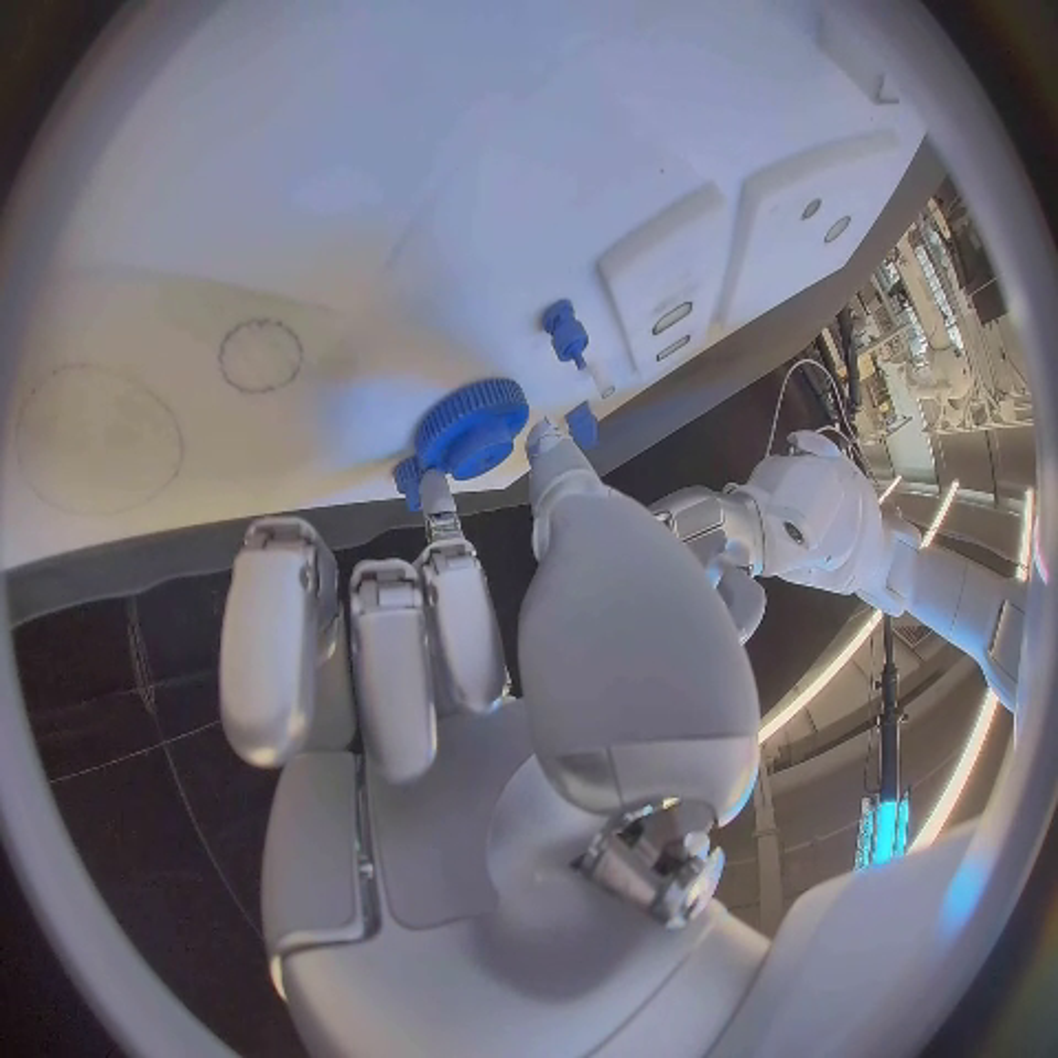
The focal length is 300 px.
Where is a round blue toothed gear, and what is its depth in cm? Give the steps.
Location: (472, 430)
Edges: (418, 457), (526, 403)
Size in the image = sqrt((526 - 418)^2 + (457 - 403)^2) = 121 px
Actual size: about 5.6 cm
Distance from the camera = focal length * actual size / size in the image = 300 * 5.6 / 121 = 13.9 cm
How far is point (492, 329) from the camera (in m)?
0.10
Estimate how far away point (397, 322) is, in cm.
7.7
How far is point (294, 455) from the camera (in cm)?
10.0
